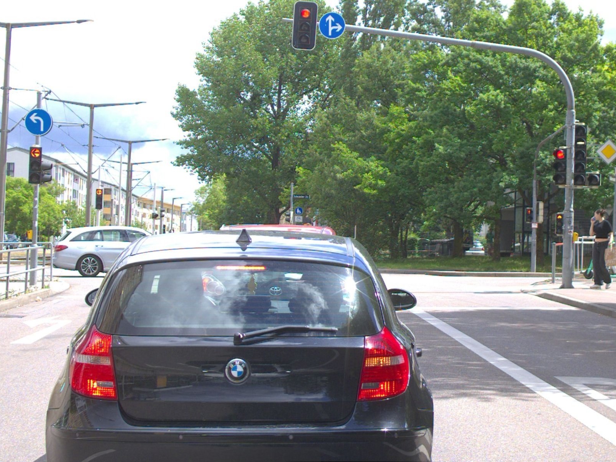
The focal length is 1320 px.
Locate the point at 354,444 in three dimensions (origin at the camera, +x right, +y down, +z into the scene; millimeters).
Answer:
(187, 854, 5325)

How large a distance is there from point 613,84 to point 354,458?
2040 inches

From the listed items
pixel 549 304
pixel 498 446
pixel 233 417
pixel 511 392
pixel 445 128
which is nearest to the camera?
pixel 233 417

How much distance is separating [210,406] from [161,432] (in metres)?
0.22

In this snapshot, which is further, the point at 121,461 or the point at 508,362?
the point at 508,362

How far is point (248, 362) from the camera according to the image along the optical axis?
17.2 feet

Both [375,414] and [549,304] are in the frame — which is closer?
[375,414]

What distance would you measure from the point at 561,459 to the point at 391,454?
11.5ft

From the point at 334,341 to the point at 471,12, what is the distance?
65.5 metres

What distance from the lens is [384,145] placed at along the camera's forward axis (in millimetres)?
70729

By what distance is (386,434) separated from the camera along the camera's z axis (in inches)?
208

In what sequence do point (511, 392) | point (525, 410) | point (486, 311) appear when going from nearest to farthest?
point (525, 410)
point (511, 392)
point (486, 311)

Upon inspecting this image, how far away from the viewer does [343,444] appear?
525 centimetres

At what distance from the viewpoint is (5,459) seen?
26.9 ft

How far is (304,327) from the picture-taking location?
571cm

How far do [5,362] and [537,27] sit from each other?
47.7m

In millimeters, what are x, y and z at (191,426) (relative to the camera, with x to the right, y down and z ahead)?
(-467, 775, 5274)

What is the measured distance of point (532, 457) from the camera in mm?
8422

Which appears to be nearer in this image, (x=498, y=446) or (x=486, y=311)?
(x=498, y=446)

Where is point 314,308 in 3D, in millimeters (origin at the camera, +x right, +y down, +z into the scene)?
(34, 398, 6823)

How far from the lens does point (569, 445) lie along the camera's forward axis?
29.4ft

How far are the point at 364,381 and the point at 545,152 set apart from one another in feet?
166

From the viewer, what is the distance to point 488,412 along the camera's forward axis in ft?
34.3
